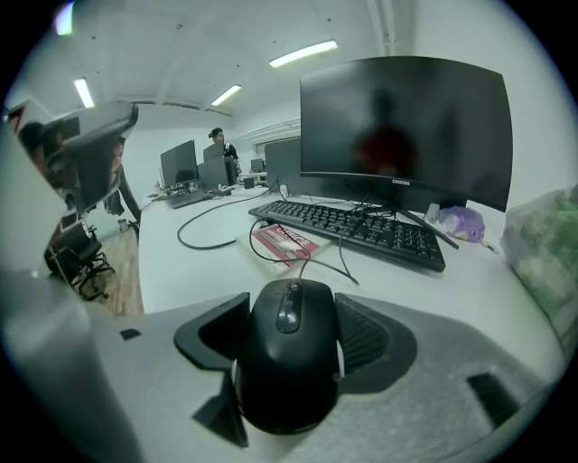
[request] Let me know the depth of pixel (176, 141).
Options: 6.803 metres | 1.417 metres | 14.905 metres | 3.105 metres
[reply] 3.105 metres
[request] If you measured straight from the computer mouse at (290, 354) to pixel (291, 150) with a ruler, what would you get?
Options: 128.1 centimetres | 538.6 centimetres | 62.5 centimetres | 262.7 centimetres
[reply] 62.5 centimetres
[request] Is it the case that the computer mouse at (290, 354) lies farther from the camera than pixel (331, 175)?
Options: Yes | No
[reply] No
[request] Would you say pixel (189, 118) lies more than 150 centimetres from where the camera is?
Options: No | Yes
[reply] Yes
